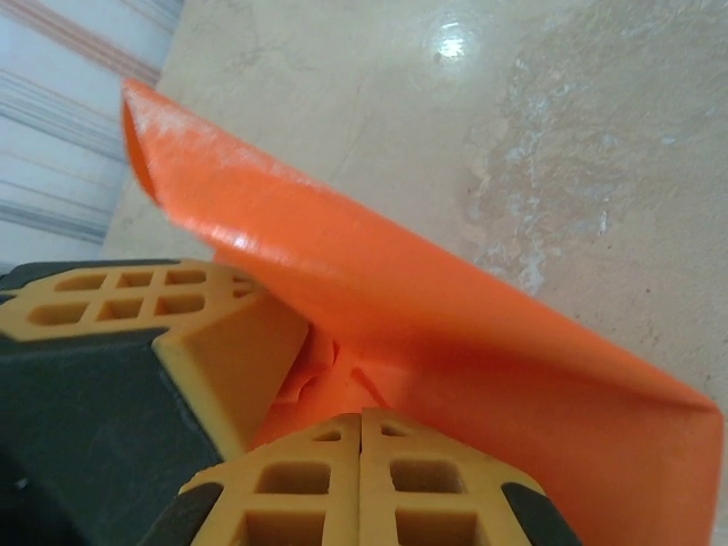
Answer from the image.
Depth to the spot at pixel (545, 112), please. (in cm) 25.2 centimeters
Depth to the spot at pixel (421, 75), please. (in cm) 31.3 centimeters
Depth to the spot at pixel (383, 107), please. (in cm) 32.7 centimeters
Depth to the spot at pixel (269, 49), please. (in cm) 43.7 centimeters
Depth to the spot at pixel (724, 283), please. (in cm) 18.8 centimeters
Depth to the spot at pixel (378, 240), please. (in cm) 7.1 centimeters
